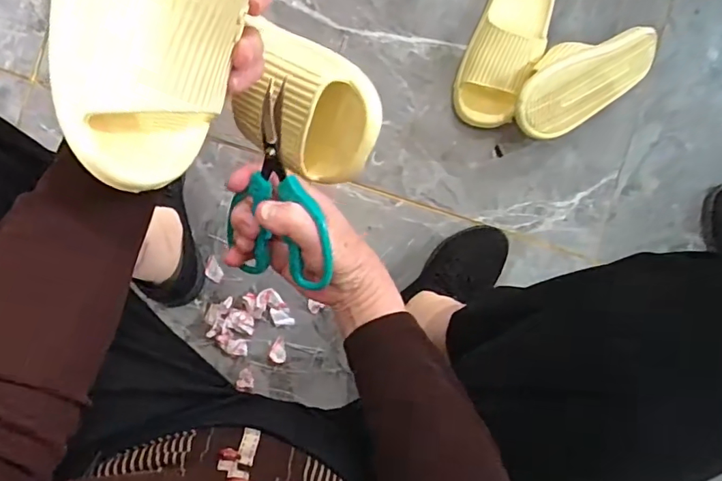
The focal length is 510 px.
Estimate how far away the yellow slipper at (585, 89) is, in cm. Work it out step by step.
Edges: (516, 122), (654, 28)
Actual size across the line of sight ~ 22.4 cm
Size in the image = sqrt((654 - 516)**2 + (122 - 28)**2) = 167 px
Depth = focal length * actual size / size in the image = 510 * 22.4 / 167 = 68.4 cm
